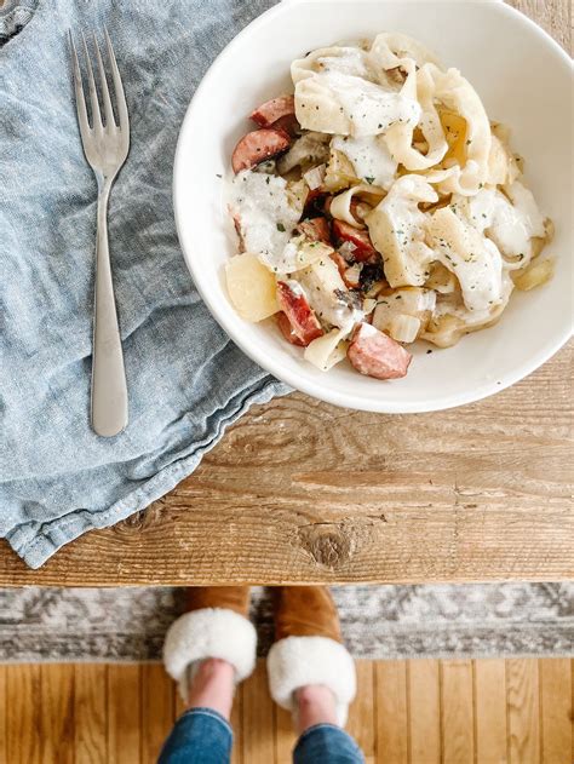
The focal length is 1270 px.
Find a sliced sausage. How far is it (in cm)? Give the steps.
Pixel: (377, 354)
Endpoints: (352, 338), (406, 372)
Size in pixels = √((406 − 352)² + (372 − 338)²) = 64 px
Physical size ≈ 3.0 cm
Distance = focal length × physical size ÷ size in pixels = 1270 × 3.0 ÷ 64 = 59.5 cm
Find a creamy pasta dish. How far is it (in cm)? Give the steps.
Pixel: (379, 210)
Endpoints: (362, 42), (396, 377)
Size in pixels = √((396 − 362)² + (377 − 42)²) = 337 px
Physical size ≈ 16.0 cm
Distance = focal length × physical size ÷ size in pixels = 1270 × 16.0 ÷ 337 = 60.3 cm
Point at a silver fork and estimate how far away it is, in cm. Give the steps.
Pixel: (107, 168)
Endpoints: (107, 34), (110, 434)
Size in pixels = √((110 − 107)² + (434 − 34)²) = 400 px
Physical size ≈ 20.5 cm
Distance = focal length × physical size ÷ size in pixels = 1270 × 20.5 ÷ 400 = 65.1 cm
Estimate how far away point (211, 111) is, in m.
0.60
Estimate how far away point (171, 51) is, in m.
0.65
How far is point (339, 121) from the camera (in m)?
0.58
